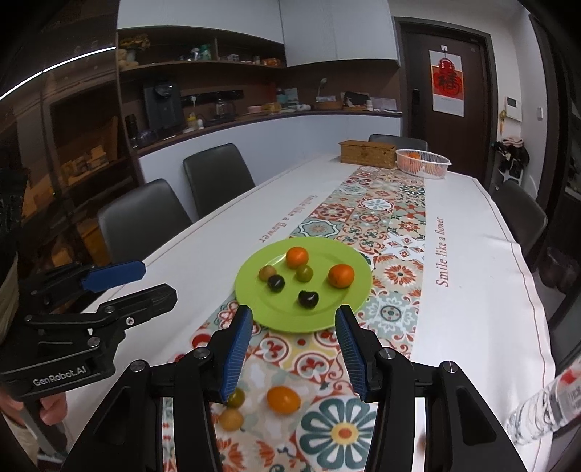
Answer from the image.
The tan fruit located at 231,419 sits one hundred seventy-four millimetres from the camera.
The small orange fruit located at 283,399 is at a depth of one hundred ninety millimetres.
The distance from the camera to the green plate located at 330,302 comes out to three hundred sixteen millimetres.
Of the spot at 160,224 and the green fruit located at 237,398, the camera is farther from the spot at 160,224.
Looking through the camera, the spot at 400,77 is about one thousand three hundred eighty millimetres away.
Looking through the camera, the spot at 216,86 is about one thousand three hundred sixty-four millimetres away.
